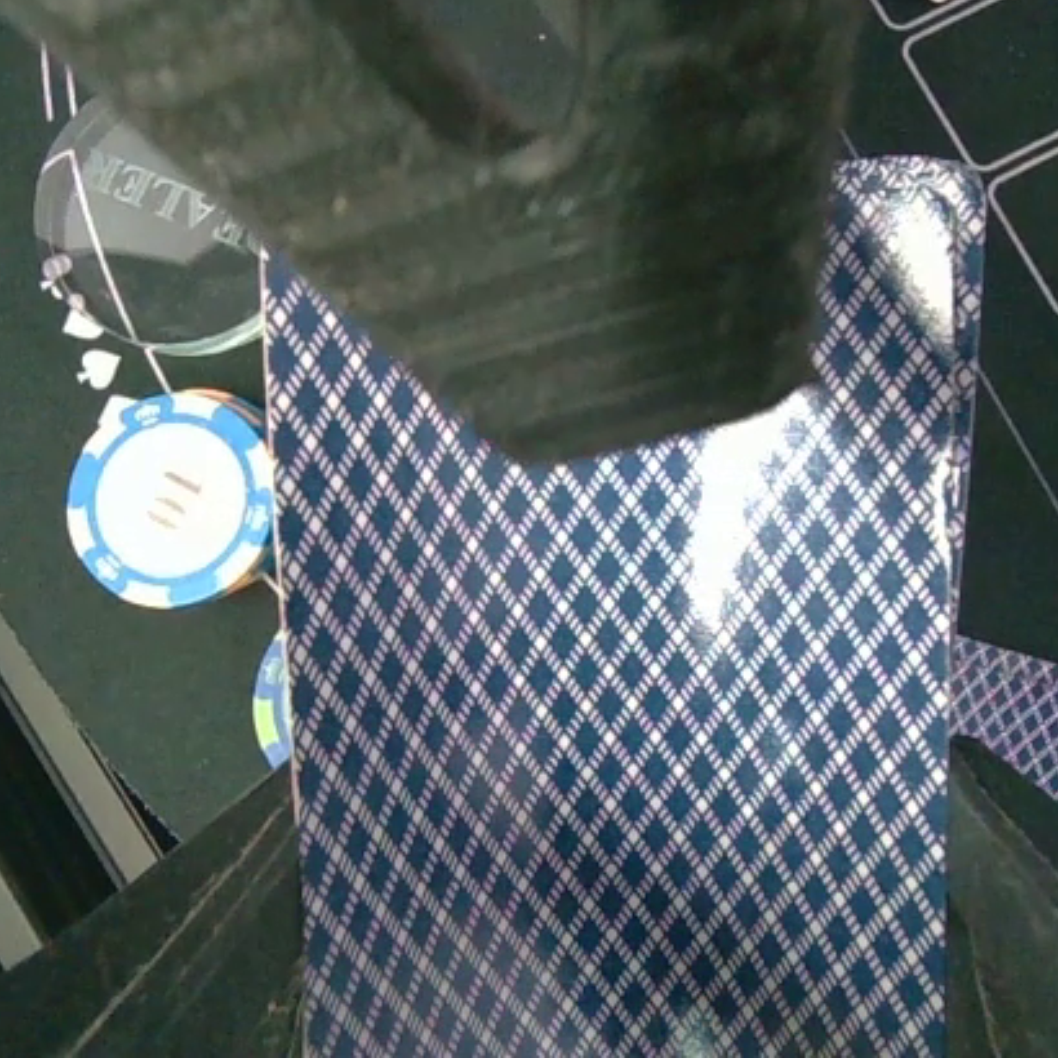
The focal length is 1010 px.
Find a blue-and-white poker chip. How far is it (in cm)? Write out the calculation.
Position in the image: (174, 478)
Edge pixels: (170, 396), (170, 607)
Span in the image = 607 - 396 = 211 px
Real span ≈ 3.9 cm
Distance = focal length × real span / span in the image = 1010 × 3.9 / 211 = 18.7 cm
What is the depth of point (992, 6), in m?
0.212
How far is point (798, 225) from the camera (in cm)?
3.9
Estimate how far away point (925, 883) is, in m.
0.065
